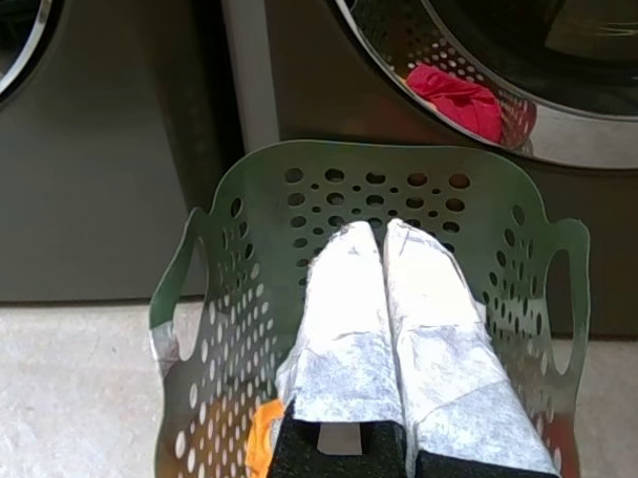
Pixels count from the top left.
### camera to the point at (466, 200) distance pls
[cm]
It's roughly 67.5 cm from the lens.

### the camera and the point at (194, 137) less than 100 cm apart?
yes

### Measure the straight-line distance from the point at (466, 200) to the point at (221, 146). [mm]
It's about 273 mm.

